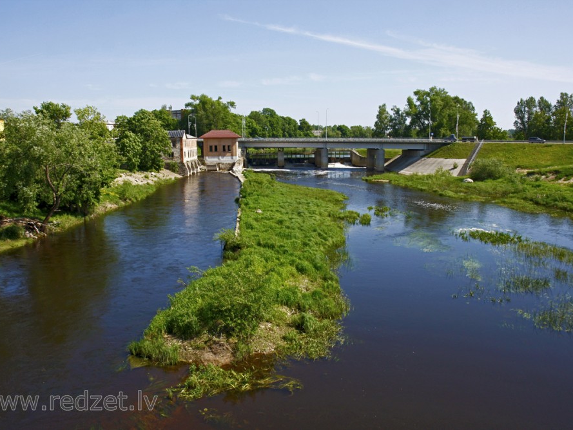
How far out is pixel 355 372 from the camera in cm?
1489

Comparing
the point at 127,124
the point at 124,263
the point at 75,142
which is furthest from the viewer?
the point at 127,124

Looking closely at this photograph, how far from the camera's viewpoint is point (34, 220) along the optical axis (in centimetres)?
3366

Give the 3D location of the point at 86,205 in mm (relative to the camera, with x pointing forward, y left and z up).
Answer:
(39514, 18309, 820)

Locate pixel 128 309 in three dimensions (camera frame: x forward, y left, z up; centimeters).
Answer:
(1948, 710, -426)

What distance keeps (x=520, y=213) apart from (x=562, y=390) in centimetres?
3463

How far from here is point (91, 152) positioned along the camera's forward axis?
34545mm

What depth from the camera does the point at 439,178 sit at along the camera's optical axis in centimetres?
7104

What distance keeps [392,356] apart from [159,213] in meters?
31.8

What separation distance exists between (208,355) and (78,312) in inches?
292

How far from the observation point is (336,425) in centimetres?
1249

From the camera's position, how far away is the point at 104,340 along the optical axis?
661 inches

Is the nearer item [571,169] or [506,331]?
[506,331]

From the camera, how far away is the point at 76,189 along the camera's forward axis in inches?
1440

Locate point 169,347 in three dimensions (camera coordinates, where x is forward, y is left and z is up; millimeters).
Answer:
(15531, 4180, -4733)

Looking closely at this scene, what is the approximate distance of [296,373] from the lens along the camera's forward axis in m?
14.8

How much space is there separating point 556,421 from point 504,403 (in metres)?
1.39

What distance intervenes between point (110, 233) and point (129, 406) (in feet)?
76.6

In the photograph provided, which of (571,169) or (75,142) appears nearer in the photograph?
(75,142)

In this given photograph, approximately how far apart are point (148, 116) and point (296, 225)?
5286 centimetres

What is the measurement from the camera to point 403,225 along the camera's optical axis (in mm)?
38275

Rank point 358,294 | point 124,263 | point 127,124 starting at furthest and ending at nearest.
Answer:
point 127,124
point 124,263
point 358,294

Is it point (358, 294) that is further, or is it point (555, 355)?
point (358, 294)
